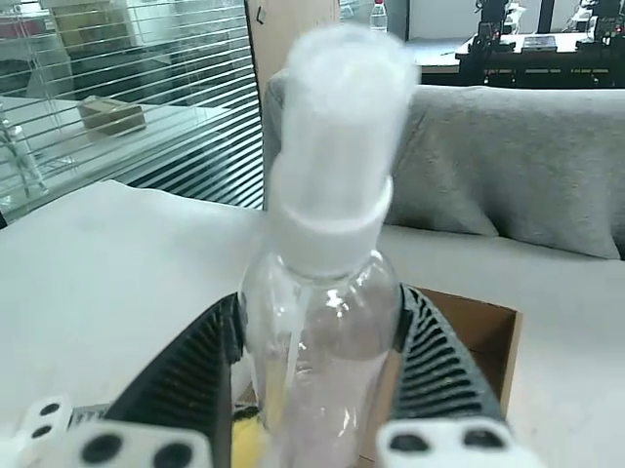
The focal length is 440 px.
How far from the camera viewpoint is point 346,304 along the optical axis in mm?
111

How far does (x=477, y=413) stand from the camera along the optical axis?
8.1cm

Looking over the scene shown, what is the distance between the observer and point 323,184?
0.278ft

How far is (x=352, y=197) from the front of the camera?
8.7 cm

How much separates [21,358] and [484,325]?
42.6cm

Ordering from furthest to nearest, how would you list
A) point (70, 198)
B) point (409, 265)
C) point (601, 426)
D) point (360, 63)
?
point (70, 198)
point (409, 265)
point (601, 426)
point (360, 63)

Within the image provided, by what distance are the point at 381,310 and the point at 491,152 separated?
35.7 centimetres

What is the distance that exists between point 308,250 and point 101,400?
1.165 feet

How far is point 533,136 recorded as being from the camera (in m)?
0.395

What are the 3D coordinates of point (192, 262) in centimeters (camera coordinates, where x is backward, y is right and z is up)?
(-55.3, -16.1, -3.6)

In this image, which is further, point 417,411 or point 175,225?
point 175,225

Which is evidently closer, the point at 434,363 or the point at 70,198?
the point at 434,363

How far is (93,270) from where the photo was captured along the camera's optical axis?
54.0cm

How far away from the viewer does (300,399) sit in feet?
0.411

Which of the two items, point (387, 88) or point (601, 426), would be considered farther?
point (601, 426)

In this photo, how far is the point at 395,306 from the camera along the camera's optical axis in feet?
0.396

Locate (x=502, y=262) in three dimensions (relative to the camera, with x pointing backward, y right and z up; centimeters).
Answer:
(-49.4, 20.3, -3.2)

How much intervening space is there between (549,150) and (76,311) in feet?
1.641

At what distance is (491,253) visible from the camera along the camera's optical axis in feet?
1.675

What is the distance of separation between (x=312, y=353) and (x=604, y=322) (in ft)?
1.291

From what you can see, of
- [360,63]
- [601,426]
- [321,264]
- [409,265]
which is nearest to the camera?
[360,63]

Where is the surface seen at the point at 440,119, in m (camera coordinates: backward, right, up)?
(-0.418, 0.114, 0.109)
